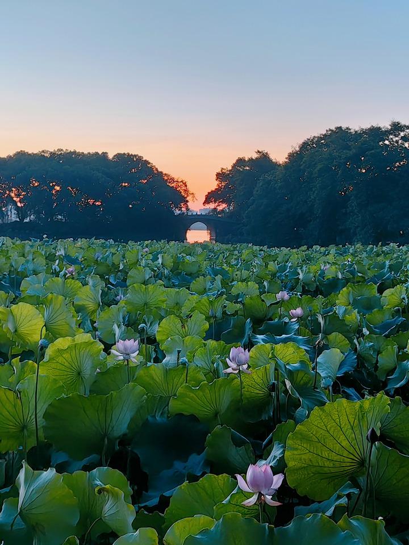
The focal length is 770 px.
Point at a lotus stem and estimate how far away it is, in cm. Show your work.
Location: (367, 481)
Edge pixels: (364, 516), (371, 441)
Apparent size = √((371 - 364)² + (516 - 441)²) = 75 px
Real size ≈ 29.5 cm
Depth = focal length · real size / apparent size = 770 · 29.5 / 75 = 302.9 cm
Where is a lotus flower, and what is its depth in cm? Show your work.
Location: (260, 485)
Edge pixels: (236, 477), (278, 488)
Apparent size = √((278 - 236)² + (488 - 477)²) = 43 px
Real size ≈ 15.5 cm
Depth = focal length · real size / apparent size = 770 · 15.5 / 43 = 277.6 cm
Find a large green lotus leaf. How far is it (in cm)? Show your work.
Location: (332, 445)
Edge pixels: (294, 487), (379, 394)
Apparent size = √((379 - 294)² + (487 - 394)²) = 126 px
Real size ≈ 50.0 cm
Depth = focal length · real size / apparent size = 770 · 50.0 / 126 = 305.6 cm
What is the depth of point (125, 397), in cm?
350.1
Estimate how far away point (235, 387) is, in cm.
383.6
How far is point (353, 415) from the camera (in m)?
2.985
